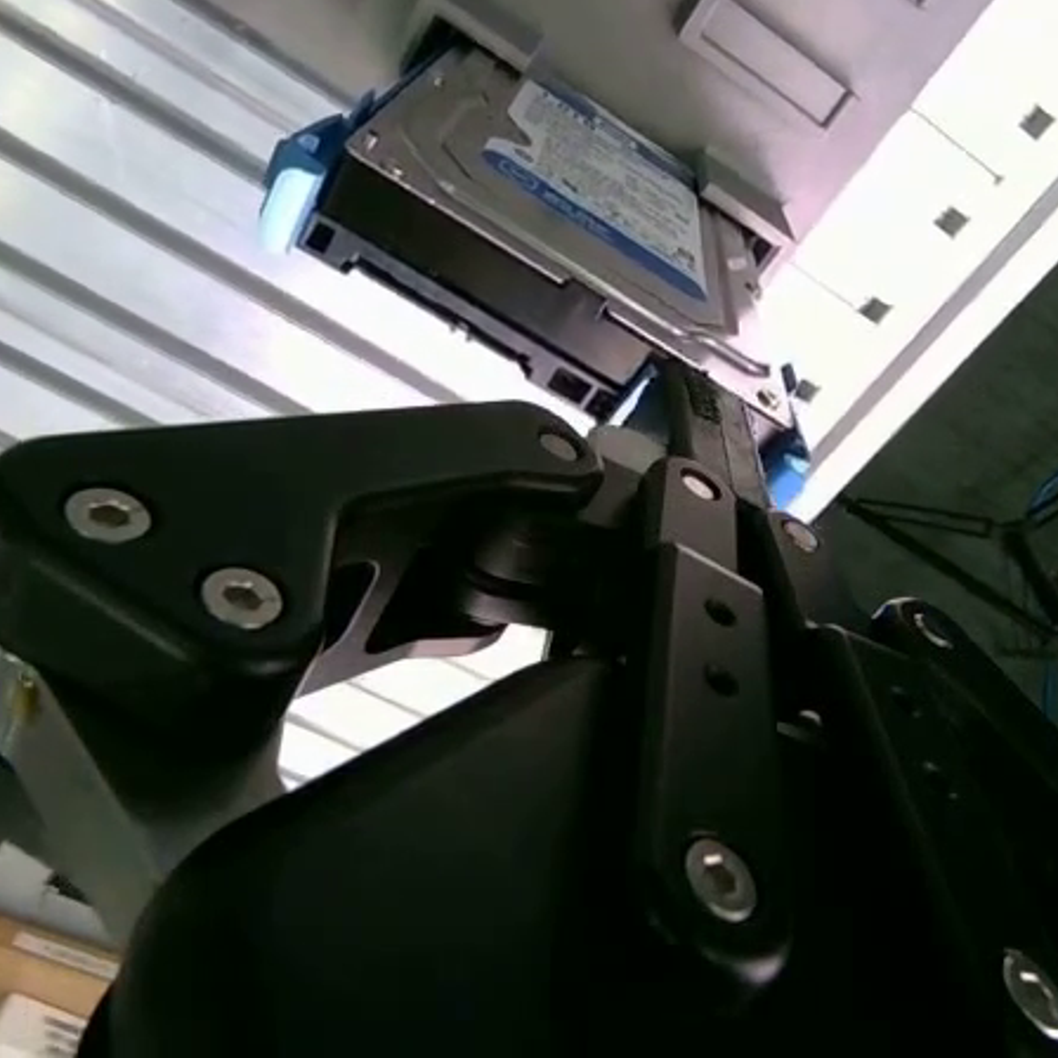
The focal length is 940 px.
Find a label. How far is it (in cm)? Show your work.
Location: (582, 161)
Opposite edges: (510, 117), (703, 240)
Size in pixels = sqrt((703 - 510)^2 + (240 - 117)^2) = 229 px
Physical size: about 5.7 cm
Distance from the camera = focal length * physical size / size in pixels = 940 * 5.7 / 229 = 23.4 cm
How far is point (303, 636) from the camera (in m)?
0.074
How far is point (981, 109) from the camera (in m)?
0.301
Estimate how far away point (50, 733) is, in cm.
7.3
